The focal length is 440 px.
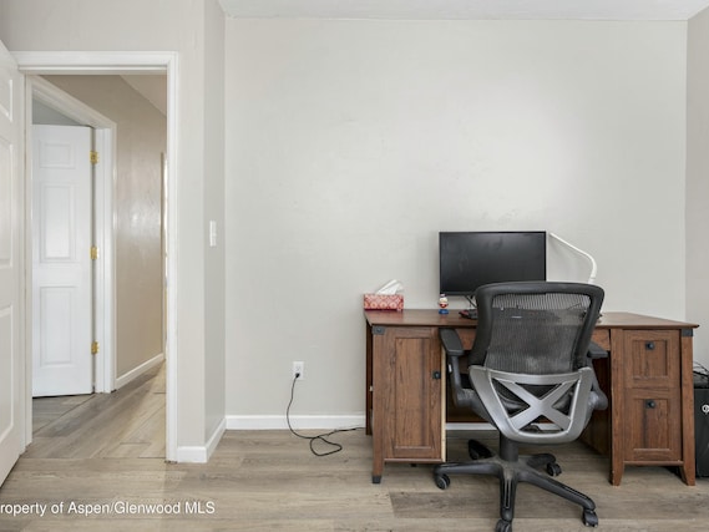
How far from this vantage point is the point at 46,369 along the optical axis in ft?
10.7

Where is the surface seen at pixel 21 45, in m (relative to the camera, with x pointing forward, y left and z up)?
(2.18, 1.71, 1.13)

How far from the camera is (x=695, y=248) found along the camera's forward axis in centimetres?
269

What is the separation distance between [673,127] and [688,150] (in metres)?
0.16

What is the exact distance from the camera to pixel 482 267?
2511 millimetres

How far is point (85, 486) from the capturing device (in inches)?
78.9

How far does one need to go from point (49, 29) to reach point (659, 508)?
3.66 m

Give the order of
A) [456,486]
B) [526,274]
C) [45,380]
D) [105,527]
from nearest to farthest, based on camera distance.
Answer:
[105,527] < [456,486] < [526,274] < [45,380]

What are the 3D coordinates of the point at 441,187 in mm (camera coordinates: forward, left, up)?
(2737, -540, 488)

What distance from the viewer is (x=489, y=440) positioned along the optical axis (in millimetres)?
2619

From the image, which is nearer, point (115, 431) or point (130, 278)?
point (115, 431)

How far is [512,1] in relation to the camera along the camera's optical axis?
254 cm

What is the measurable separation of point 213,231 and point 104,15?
1217 mm

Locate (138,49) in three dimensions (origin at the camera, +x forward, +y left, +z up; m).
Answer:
(2.20, 1.11, 1.11)

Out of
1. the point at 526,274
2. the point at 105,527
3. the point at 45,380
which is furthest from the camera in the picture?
the point at 45,380

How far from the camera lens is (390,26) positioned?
2.71 m

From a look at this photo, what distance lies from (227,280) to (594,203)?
233cm

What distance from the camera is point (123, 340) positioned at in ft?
11.8

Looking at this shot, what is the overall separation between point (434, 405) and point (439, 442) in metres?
0.18

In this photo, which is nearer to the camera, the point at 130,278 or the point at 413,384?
the point at 413,384

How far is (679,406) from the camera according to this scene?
214 cm

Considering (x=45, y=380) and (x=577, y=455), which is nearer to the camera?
(x=577, y=455)

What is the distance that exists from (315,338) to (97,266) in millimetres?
1938
